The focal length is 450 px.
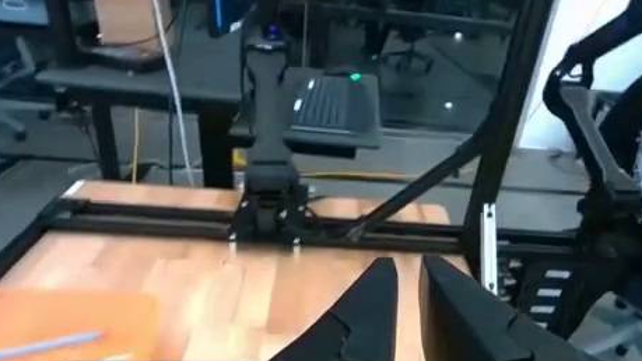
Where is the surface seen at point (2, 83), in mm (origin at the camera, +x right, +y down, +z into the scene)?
(-1895, -577, 2913)

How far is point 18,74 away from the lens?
299.4cm

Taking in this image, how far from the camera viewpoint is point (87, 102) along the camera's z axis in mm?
1074

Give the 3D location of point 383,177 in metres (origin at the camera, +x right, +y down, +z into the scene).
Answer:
(0.352, -0.018, 2.477)

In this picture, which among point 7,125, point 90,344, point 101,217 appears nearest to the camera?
point 90,344

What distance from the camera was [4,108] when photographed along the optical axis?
10.334ft

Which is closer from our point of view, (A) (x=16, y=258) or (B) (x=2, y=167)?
(A) (x=16, y=258)

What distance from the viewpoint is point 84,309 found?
0.63m

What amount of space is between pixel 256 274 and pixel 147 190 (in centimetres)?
32.8

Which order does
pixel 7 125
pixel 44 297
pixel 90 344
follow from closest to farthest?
1. pixel 90 344
2. pixel 44 297
3. pixel 7 125

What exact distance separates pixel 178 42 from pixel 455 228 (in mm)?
923

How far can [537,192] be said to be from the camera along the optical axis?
9.222ft

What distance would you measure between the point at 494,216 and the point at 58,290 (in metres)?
0.68

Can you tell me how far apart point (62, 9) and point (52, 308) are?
27.98 inches

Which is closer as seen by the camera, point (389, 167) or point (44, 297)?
point (44, 297)

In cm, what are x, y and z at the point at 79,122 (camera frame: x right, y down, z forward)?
(-163.6, -39.1, 326.2)

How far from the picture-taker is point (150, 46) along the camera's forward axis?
3.984ft

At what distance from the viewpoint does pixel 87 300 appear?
0.65 metres

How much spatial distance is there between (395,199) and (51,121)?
3165mm

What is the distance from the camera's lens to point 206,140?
1115 millimetres

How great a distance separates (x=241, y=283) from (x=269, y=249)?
97 millimetres

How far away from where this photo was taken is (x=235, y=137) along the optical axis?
1.08 metres

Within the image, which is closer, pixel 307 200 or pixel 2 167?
pixel 307 200
